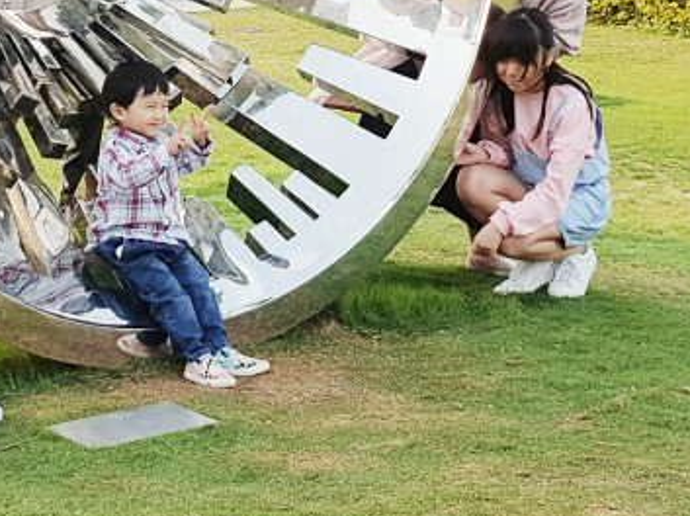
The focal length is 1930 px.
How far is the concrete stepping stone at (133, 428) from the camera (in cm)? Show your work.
Edge pixels: (52, 431), (214, 424)
Real span: about 39.5 cm
Apparent span = sqrt((214 - 52)^2 + (431 - 424)^2) = 162 px
Depth = focal length * real span / apparent span = 1930 * 39.5 / 162 = 470.6 cm
